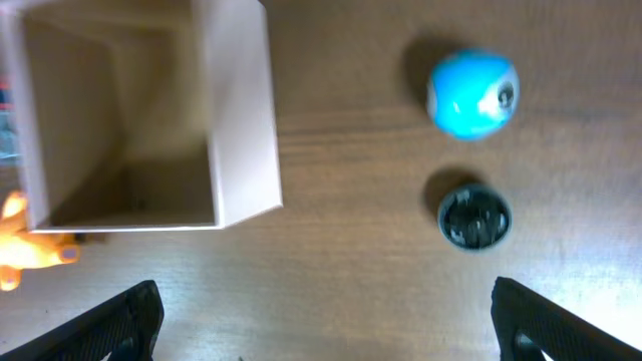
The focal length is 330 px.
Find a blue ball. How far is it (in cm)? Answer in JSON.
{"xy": [473, 84], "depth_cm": 20.8}
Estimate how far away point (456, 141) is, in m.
0.269
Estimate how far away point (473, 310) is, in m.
0.277
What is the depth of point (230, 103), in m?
0.243
